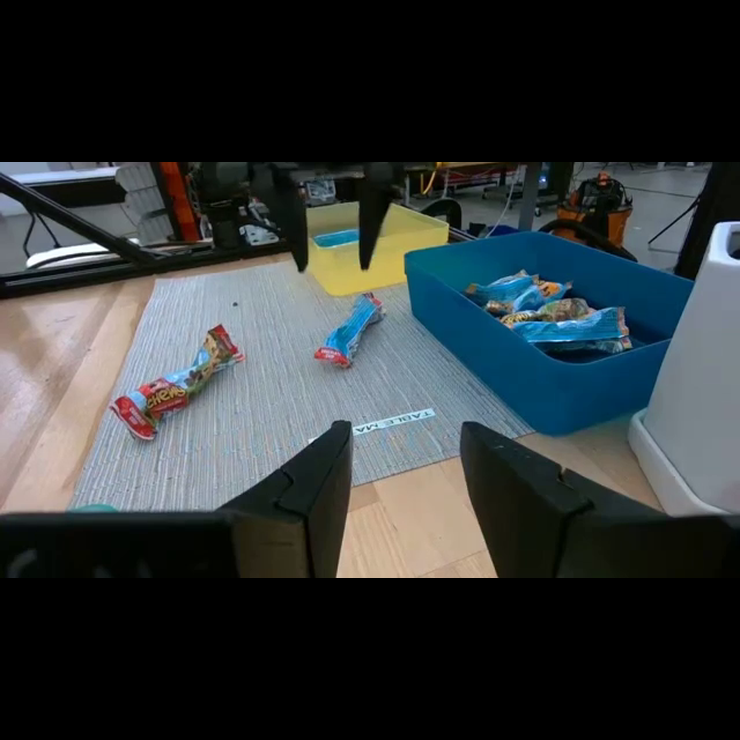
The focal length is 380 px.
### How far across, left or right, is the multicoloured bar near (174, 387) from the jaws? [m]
0.173 m left

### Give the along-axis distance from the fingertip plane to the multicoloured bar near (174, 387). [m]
Around 0.187 m

